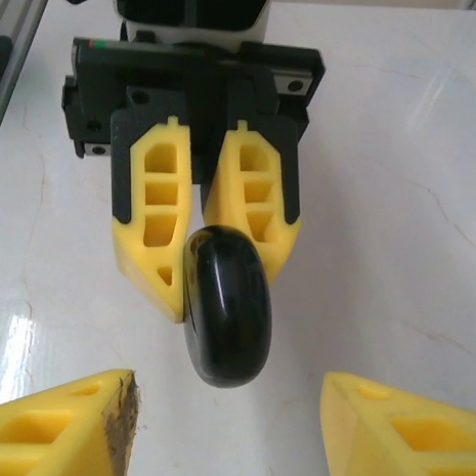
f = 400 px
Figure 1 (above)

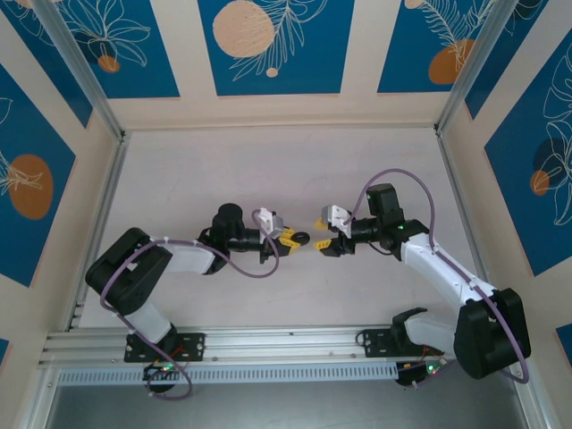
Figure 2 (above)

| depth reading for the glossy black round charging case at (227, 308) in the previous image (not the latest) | 10.7 centimetres |
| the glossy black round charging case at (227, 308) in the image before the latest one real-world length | 4.6 centimetres |
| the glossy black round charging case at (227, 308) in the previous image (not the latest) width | 2.5 centimetres |
